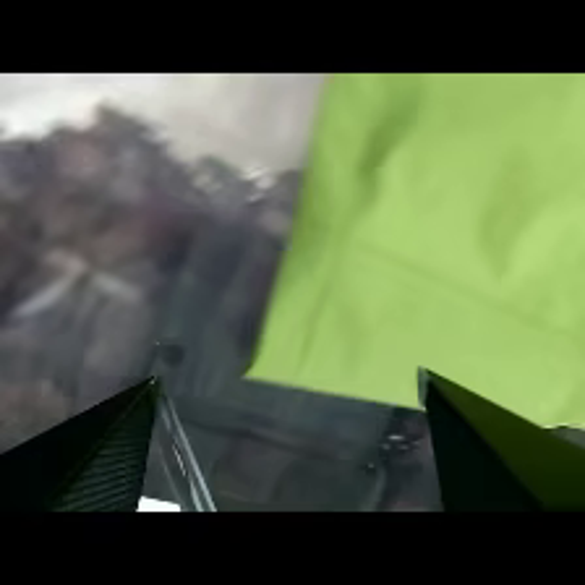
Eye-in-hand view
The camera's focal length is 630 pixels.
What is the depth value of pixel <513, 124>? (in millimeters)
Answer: 257 millimeters
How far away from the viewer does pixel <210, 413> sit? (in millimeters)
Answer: 250 millimeters
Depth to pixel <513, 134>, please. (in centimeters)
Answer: 25.8 centimeters
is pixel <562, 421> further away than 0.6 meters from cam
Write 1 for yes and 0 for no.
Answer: 0
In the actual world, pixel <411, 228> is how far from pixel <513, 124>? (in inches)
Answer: 2.4 inches
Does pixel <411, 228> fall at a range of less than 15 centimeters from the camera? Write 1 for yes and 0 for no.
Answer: 0
